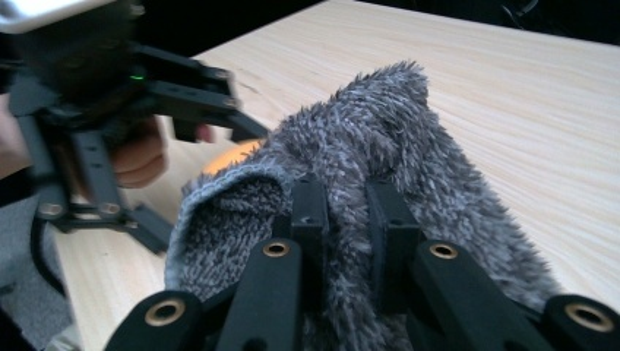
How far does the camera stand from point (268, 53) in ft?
1.669

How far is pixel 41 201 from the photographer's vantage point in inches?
5.48

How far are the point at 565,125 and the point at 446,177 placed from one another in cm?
26.4

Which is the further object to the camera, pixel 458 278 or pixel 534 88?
pixel 534 88

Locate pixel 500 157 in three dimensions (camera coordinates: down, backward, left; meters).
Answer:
(-0.017, -0.276, -0.168)

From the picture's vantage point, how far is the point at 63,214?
0.456 ft

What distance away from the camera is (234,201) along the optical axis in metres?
0.103

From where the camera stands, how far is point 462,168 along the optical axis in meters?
0.118

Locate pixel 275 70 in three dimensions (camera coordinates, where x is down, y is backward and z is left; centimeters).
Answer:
(-15.3, -45.9, 4.8)

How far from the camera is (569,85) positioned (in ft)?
1.104

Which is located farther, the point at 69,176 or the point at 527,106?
the point at 527,106

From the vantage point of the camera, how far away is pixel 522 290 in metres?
0.095

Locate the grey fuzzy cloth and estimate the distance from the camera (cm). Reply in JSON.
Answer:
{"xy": [426, 160], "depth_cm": 11.6}

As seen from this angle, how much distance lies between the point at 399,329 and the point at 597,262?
19.8cm

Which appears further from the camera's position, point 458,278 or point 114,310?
point 114,310

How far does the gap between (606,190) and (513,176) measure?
0.197 feet

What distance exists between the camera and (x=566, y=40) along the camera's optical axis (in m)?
0.407

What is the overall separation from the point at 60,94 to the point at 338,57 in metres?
0.373
